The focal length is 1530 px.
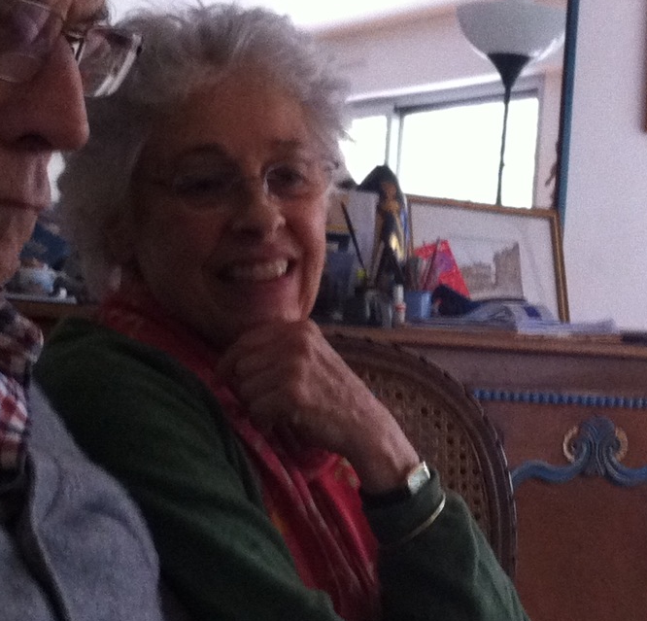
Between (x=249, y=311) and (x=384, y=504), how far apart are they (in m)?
0.25

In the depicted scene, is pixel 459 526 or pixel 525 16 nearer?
pixel 459 526

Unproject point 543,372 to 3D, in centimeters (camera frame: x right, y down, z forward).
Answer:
(38, 11, 266)

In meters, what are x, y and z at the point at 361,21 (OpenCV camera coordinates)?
(0.08, -0.57, 3.06)

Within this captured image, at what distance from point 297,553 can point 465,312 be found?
4.97ft

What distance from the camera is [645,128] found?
11.6ft

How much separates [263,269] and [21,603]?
25.2 inches

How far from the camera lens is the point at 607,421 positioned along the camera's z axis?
272 cm

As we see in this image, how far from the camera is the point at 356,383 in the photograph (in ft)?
4.64

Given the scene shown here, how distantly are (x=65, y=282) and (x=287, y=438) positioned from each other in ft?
3.51

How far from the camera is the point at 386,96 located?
9.86ft

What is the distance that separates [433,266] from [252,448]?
5.51ft

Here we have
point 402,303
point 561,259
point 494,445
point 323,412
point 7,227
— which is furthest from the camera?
point 561,259

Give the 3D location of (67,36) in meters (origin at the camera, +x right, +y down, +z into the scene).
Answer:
(-0.18, -0.19, 1.08)

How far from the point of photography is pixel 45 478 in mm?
985

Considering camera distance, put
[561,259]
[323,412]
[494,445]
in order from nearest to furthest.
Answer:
1. [323,412]
2. [494,445]
3. [561,259]

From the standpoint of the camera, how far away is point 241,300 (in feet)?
4.89

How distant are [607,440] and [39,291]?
1031 millimetres

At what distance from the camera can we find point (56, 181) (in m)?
1.40

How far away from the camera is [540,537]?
8.75ft

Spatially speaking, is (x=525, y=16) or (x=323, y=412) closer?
(x=323, y=412)

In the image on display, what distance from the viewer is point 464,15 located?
321 cm

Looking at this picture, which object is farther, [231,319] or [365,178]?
[365,178]
